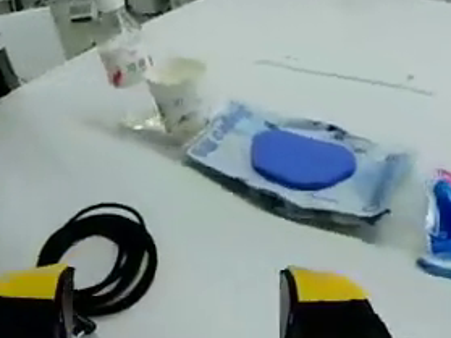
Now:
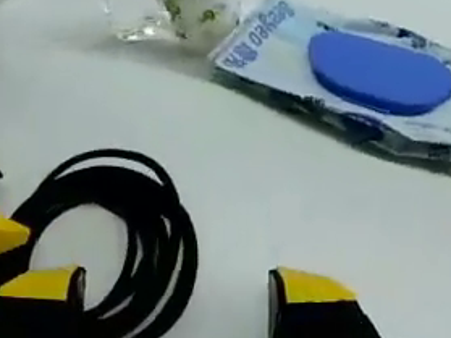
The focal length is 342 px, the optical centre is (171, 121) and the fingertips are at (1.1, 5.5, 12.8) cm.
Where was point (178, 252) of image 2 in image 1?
[143, 257]
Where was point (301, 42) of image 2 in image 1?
[249, 137]
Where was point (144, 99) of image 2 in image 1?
[139, 173]
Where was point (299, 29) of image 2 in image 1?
[251, 127]
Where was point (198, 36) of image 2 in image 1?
[178, 132]
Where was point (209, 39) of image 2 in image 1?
[185, 134]
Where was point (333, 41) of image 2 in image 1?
[271, 137]
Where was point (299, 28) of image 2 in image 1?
[251, 126]
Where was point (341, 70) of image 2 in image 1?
[269, 159]
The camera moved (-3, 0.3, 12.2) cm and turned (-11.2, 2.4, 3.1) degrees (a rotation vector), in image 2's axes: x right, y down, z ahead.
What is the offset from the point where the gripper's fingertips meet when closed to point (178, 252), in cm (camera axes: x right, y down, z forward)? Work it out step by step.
Same point in image 1: (143, 257)
Lens distortion: too large to triangulate
Depth ~ 14.6 cm
Right of the camera ~ 0.3 cm
Down from the camera ~ 5.9 cm
Offset = (right, down, depth) - fingertips = (0.3, 5.9, 14.6) - (1.1, 5.5, 12.8) = (-0.8, 0.4, 1.8) cm
Would closing now pinch that exact spot? no
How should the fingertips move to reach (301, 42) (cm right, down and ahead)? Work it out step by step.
Same point in image 1: (249, 137)
Lens distortion: too large to triangulate
Depth ~ 23.8 cm
Right of the camera ~ 9.7 cm
Down from the camera ~ -5.9 cm
Offset = (right, down, depth) - fingertips = (9.7, -5.9, 23.8) - (1.1, 5.5, 12.8) = (8.6, -11.4, 11.0) cm
Would closing now pinch that exact spot? no
